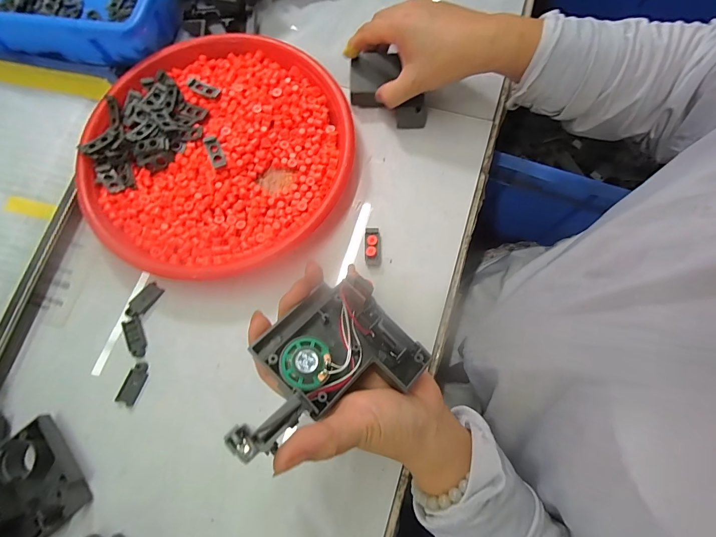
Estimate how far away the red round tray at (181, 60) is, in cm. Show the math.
Edges: (76, 156), (355, 156)
Physical span ≈ 26.9 cm
Span in the image = 355 - 76 = 279 px
Focal length ≈ 350 px
Depth = focal length × physical span / span in the image = 350 × 26.9 / 279 = 33.7 cm
